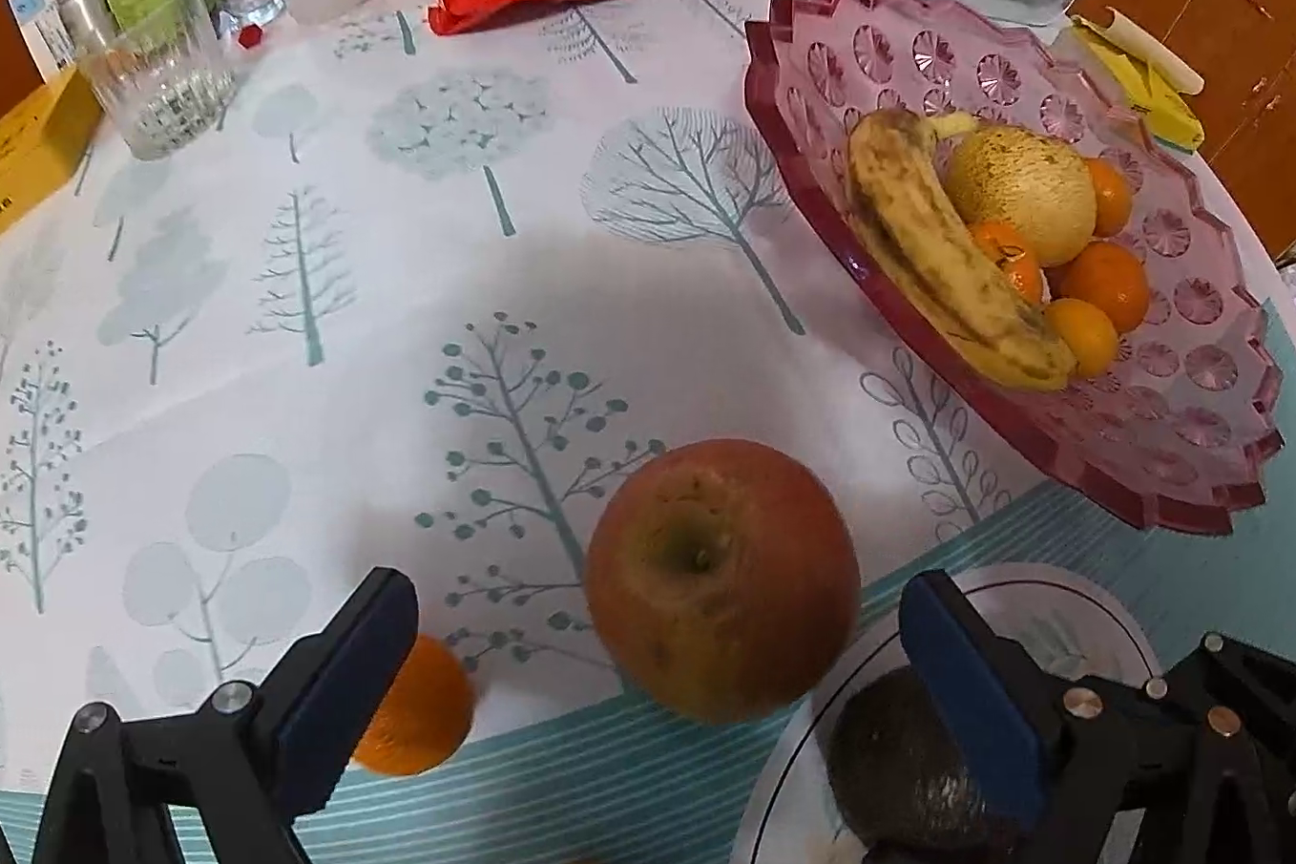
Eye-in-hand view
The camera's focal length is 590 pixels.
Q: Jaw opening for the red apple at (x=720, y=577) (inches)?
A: 2.4 inches
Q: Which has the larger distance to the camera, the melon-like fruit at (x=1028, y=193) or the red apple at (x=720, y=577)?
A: the melon-like fruit
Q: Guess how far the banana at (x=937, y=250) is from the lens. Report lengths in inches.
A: 6.4 inches
